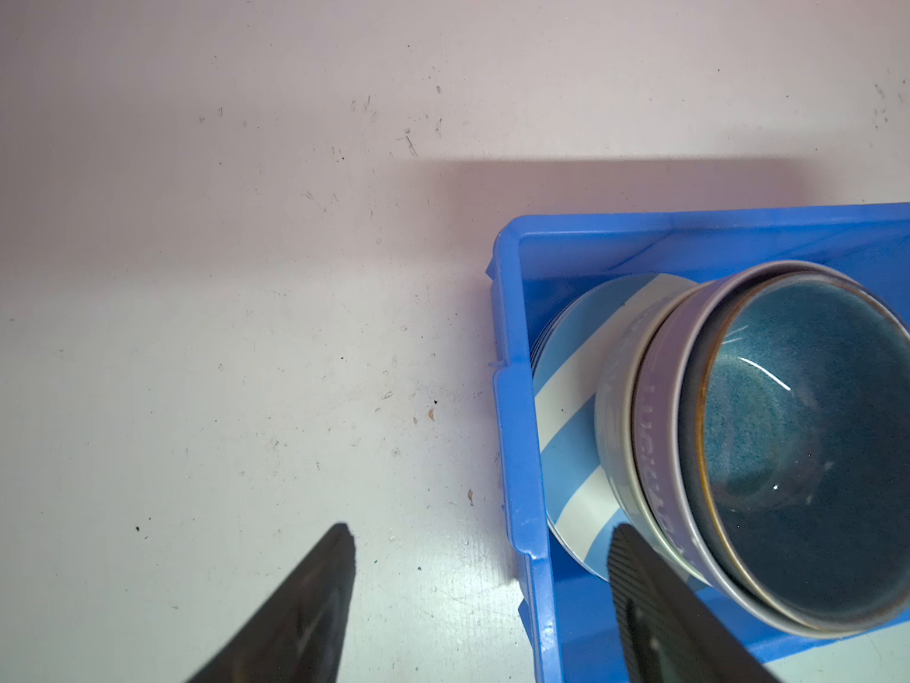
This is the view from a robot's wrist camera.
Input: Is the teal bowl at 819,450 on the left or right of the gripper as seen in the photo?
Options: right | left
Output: right
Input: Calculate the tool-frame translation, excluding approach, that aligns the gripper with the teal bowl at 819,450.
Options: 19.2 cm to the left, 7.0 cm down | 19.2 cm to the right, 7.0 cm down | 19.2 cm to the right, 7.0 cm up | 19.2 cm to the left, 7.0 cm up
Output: 19.2 cm to the right, 7.0 cm down
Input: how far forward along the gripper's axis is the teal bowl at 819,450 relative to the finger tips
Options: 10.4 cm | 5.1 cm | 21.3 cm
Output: 10.4 cm
